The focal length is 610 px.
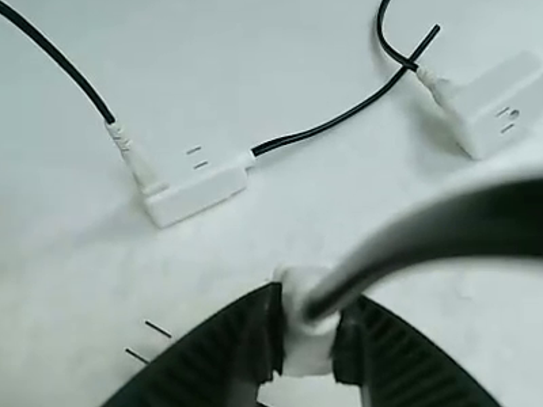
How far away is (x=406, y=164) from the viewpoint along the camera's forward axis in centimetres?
28.9

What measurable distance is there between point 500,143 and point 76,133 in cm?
22.8

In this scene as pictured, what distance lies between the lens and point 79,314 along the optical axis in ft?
0.894

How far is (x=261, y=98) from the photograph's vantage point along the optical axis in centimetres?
34.4

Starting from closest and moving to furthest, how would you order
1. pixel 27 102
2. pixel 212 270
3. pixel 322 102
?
pixel 212 270
pixel 322 102
pixel 27 102

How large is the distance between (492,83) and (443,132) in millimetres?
40

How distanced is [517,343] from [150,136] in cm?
21.7

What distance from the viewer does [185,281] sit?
0.271 m

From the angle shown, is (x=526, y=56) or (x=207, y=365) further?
(x=526, y=56)

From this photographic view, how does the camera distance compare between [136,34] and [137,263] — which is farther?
[136,34]

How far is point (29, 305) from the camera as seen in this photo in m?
0.282

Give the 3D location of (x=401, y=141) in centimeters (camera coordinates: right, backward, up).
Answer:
(6.4, -29.9, 3.1)

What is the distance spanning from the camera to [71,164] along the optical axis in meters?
0.339

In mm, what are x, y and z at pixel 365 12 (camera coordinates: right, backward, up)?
(58, -377, 118)

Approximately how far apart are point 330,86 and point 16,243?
0.177 m

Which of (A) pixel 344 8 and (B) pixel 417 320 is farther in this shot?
(A) pixel 344 8

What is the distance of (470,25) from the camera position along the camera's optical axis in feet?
1.144

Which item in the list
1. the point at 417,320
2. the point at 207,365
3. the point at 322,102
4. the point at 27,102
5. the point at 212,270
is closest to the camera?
the point at 207,365

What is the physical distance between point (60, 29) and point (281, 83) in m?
0.178

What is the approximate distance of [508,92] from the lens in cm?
25.7

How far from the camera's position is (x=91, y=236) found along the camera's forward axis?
0.988ft

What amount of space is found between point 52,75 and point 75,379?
21.8 cm

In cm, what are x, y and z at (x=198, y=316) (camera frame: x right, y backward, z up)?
(-3.0, -25.8, -4.7)
